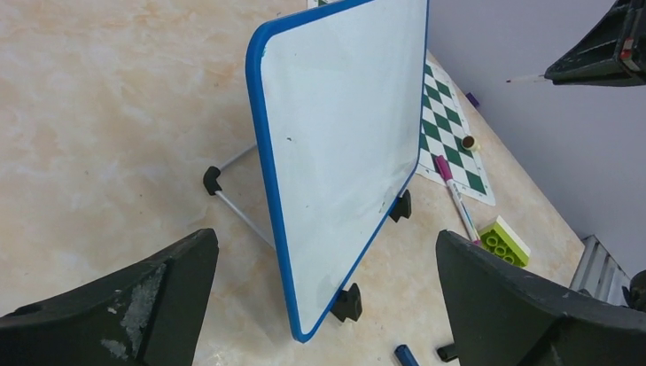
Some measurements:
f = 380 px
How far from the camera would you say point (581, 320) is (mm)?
65 mm
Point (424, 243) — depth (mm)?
441 mm
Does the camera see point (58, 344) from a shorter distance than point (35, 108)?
yes
